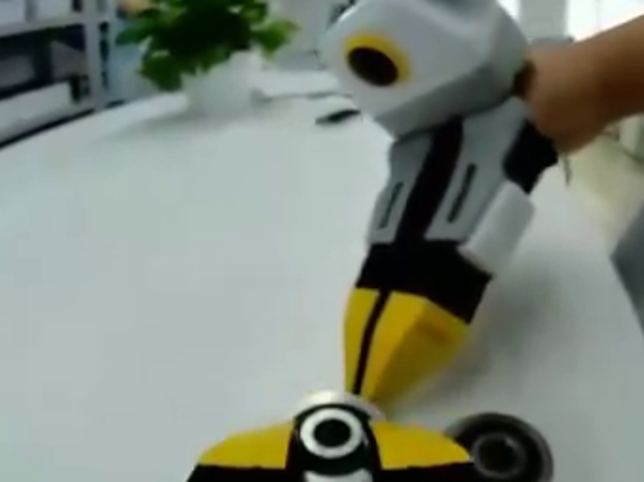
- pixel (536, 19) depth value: 402 cm.
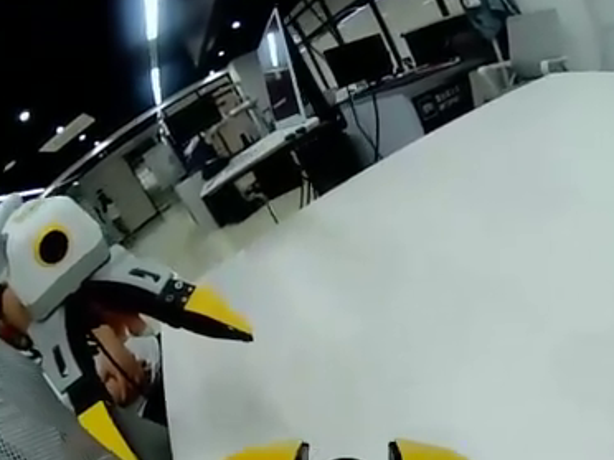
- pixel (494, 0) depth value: 167 cm.
